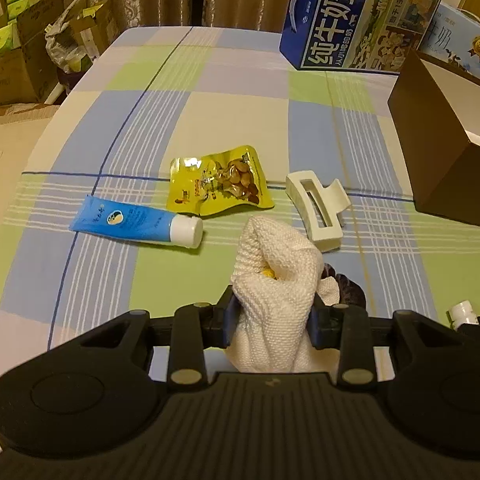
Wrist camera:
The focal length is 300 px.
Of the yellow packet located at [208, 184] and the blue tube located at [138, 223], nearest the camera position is the blue tube.
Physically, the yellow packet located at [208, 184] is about 102 millimetres in length.
